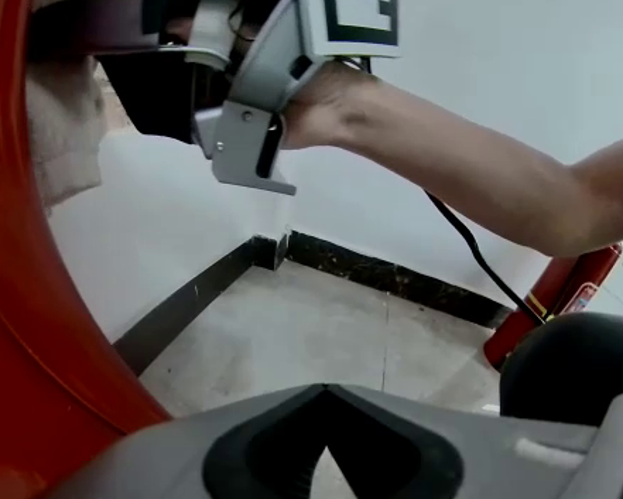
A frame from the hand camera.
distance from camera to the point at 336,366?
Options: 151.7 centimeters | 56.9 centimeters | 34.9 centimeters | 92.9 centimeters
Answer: 34.9 centimeters
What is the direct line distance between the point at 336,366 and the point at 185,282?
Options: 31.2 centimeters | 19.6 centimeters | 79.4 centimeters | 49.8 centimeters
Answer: 31.2 centimeters
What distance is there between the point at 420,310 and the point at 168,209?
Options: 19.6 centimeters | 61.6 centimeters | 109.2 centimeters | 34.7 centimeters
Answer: 61.6 centimeters
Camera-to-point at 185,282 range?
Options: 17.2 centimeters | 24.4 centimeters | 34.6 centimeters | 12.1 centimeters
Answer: 34.6 centimeters
